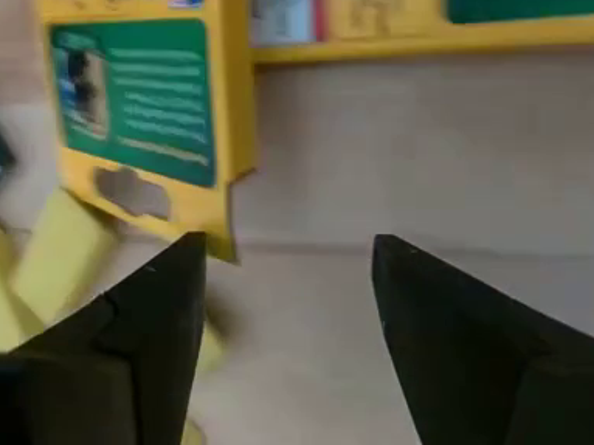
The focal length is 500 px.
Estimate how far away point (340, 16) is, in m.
0.098
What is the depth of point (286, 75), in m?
0.117
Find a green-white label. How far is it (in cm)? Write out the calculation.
Pixel: (129, 65)
Edge pixels: (127, 21), (136, 167)
Span in pixels = √((136 - 127)² + (167 - 21)²) = 146 px
True span ≈ 3.3 cm
Depth = focal length × true span / span in pixels = 500 × 3.3 / 146 = 11.3 cm
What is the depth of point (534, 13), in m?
0.083
